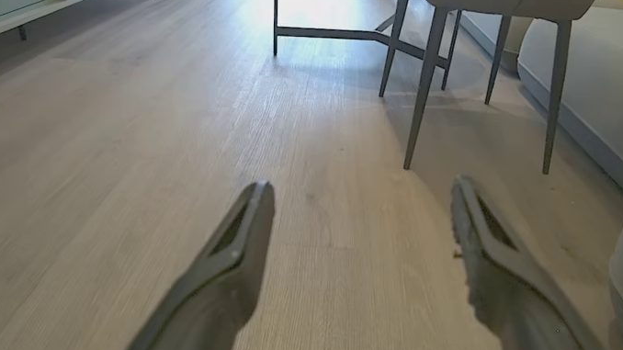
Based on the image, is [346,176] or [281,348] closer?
[281,348]

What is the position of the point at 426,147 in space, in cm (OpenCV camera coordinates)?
(33.5, -8.1, 127.8)

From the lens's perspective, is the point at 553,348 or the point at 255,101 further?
the point at 255,101

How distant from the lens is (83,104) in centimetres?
147.1

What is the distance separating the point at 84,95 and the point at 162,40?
0.629 m

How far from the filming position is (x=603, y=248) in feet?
2.982

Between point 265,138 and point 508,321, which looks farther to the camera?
point 265,138

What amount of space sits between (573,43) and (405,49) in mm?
669

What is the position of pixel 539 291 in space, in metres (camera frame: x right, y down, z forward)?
(0.036, 0.018, 0.068)

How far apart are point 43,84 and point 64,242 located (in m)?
0.890

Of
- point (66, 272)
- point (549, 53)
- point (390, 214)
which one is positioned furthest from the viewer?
point (549, 53)

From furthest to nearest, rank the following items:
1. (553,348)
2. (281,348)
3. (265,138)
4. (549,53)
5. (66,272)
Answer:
(549,53) > (265,138) > (66,272) > (281,348) > (553,348)

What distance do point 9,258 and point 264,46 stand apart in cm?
139.5

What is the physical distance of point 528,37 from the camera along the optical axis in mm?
1644

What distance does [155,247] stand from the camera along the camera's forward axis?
0.926 metres

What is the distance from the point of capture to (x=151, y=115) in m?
1.418

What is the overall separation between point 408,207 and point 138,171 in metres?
0.654

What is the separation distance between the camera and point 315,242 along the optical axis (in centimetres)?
93.4

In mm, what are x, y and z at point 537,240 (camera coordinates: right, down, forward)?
(487, 143, 932)

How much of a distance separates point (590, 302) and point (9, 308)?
3.246 feet

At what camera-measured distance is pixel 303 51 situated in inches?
78.50

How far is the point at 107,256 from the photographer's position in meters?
0.906

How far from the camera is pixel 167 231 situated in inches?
38.13
